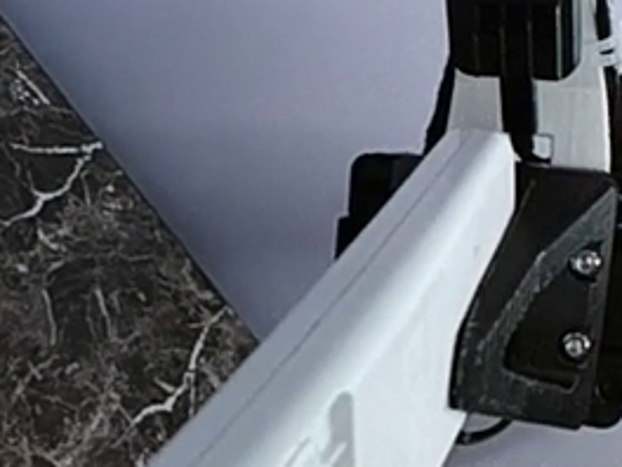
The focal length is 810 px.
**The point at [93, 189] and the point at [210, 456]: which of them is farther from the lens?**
the point at [93, 189]

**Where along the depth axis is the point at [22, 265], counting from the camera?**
roughly 491 mm

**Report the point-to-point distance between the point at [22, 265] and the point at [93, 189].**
roughly 135 mm

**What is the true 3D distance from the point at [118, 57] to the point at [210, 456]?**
roughly 681 mm

